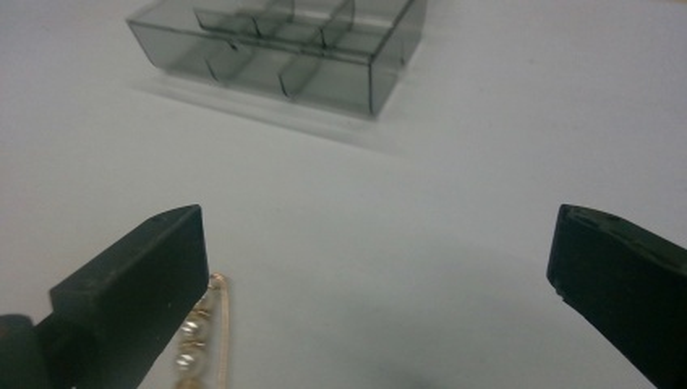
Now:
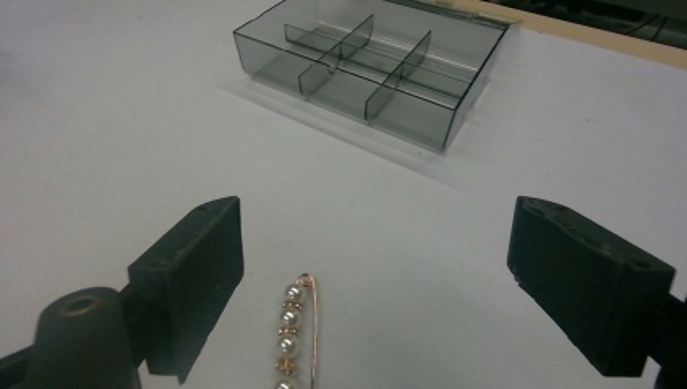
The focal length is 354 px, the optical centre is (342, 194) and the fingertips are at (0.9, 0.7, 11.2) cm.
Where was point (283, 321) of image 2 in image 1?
[183, 333]
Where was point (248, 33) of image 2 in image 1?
[150, 22]
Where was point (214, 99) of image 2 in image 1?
[125, 100]
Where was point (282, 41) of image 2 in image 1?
[196, 28]
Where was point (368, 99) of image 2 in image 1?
[282, 72]
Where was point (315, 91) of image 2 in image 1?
[234, 76]
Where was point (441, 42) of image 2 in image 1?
[367, 7]
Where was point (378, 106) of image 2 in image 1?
[300, 79]
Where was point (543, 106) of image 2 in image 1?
[481, 54]
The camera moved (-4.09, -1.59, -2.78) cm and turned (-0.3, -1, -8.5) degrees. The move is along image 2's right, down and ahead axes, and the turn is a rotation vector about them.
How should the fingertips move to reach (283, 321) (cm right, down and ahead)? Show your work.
Match in image 1: (183, 333)
Lens distortion: small
Without the rotation = (183, 333) rotated by (0.3, 1, 8.5) degrees = (172, 305)
Disparity in x = 172 - 283 = -111 px
Pixels from centre = 172 - 342 = -170 px
Depth = (focal length * move right - pixels from centre * move ahead) / disparity = (354 * (-4.09) - (-170) * (-2.78)) / (-111) = (-1447.86 - 472.6) / (-111) = -1920.46 / (-111) = 17.3 cm
Right of the camera = (x - centre x) * depth / focal length = (283 - 342) * 17.3 / 354 = -2.9 cm
Down from the camera = (y - centre y) * depth / focal length = (321 - 194) * 17.3 / 354 = 6.2 cm
Offset = (right, down, depth) - fingertips = (-2.9, 6.2, 17.3) - (0.9, 0.7, 11.2) = (-3.8, 5.5, 6.1) cm
Between the fingers? no
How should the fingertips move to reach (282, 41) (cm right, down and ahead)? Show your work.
Match in image 1: (196, 28)
Lens distortion: small
Without the rotation = (196, 28) rotated by (0.3, 1, 8.5) degrees = (229, 8)
Disparity in x = 229 - 282 = -53 px
Pixels from centre = 229 - 342 = -113 px
Depth = (focal length * move right - pixels from centre * move ahead) / disparity = (354 * (-4.09) - (-113) * (-2.78)) / (-53) = (-1447.86 - 314.14) / (-53) = -1762 / (-53) = 33.2 cm
Right of the camera = (x - centre x) * depth / focal length = (282 - 342) * 33.2 / 354 = -5.6 cm
Down from the camera = (y - centre y) * depth / focal length = (41 - 194) * 33.2 / 354 = -14.3 cm
Offset = (right, down, depth) - fingertips = (-5.6, -14.3, 33.2) - (0.9, 0.7, 11.2) = (-6.5, -15.0, 22.0) cm
Between the fingers? no
